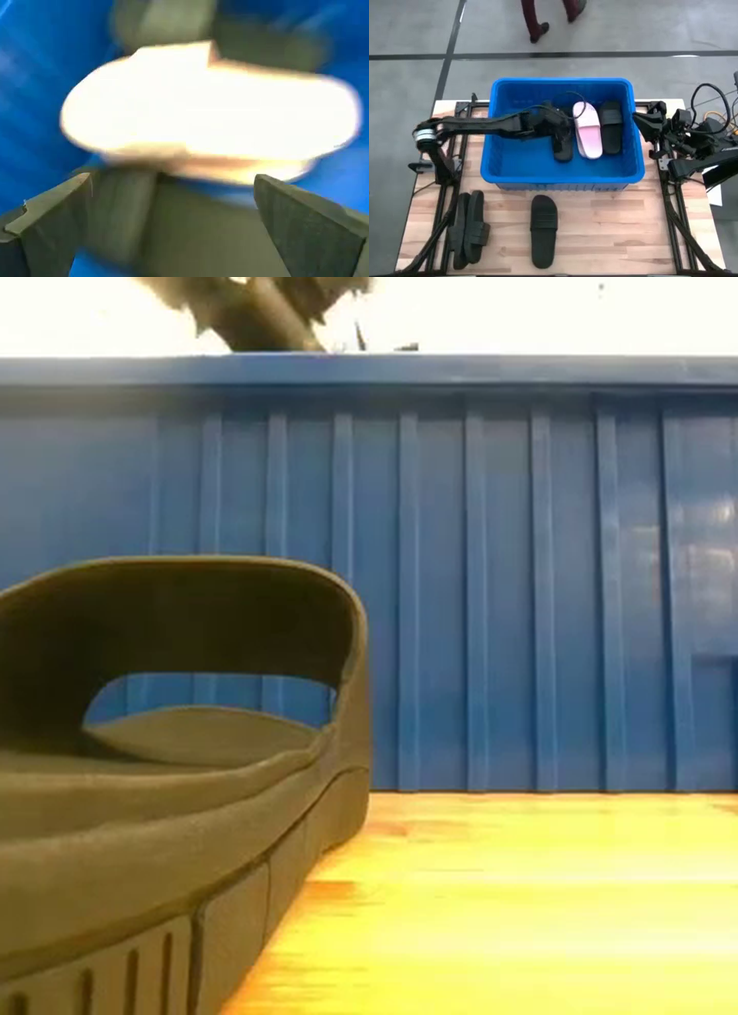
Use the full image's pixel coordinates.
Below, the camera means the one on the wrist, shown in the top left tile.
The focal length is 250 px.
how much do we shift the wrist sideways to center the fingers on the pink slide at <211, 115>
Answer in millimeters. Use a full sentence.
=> Seen from the wrist camera, the pink slide at <211, 115> is offset from the fingertips by 41 mm right.
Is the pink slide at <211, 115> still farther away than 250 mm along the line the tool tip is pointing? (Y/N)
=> N
